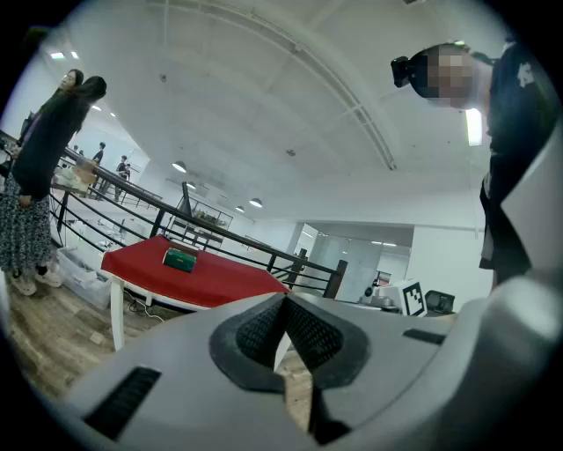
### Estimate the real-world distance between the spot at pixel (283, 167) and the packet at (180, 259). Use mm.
4350 mm.

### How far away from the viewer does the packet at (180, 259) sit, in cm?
61.3 cm.

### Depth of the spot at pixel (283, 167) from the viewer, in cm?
433.6 cm.

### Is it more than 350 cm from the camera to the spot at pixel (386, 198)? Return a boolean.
False

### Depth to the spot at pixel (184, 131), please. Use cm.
357.0 cm.

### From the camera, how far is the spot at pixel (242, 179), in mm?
5702 mm.

